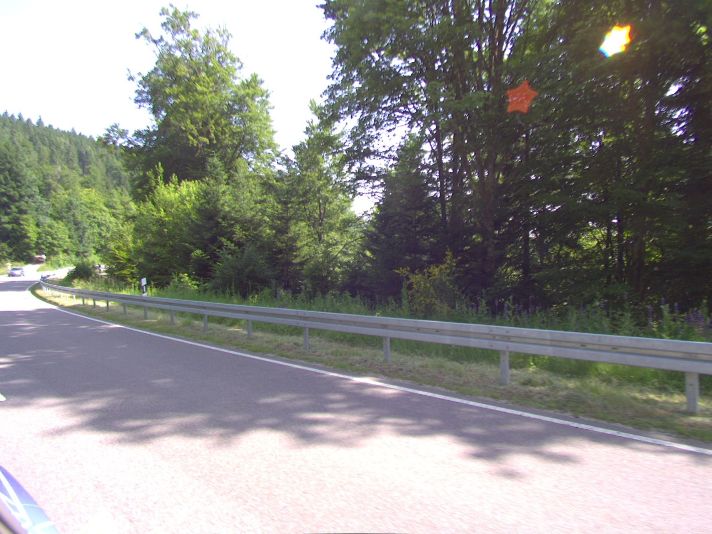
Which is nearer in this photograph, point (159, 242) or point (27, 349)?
point (27, 349)

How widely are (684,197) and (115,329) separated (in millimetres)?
16334

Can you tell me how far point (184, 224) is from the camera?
26150mm

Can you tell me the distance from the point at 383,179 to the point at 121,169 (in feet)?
88.4

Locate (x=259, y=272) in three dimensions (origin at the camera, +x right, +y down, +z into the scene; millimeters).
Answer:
(-4365, 229, 20073)

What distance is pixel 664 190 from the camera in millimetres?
13295

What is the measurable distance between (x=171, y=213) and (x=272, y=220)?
8.22 meters

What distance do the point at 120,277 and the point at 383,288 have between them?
975 inches

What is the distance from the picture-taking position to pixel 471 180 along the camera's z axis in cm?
1627

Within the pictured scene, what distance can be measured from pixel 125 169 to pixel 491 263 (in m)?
33.2

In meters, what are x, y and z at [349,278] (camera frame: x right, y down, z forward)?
(-0.28, 0.50, 19.87)

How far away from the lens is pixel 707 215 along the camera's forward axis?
1150 centimetres

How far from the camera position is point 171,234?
27.4 m

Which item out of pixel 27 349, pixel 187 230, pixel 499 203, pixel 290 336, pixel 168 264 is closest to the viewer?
pixel 27 349

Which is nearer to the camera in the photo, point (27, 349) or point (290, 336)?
point (27, 349)

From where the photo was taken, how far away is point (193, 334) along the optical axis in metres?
11.2

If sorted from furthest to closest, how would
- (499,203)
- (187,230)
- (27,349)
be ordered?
(187,230) > (499,203) > (27,349)

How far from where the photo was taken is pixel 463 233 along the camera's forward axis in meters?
16.4

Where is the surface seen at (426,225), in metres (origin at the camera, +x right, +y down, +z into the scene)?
(2.79, -1.59, 17.40)

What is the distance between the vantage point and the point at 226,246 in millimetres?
23906

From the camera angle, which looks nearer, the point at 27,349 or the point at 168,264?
the point at 27,349

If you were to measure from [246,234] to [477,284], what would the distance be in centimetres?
1463

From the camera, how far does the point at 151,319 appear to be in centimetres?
1438
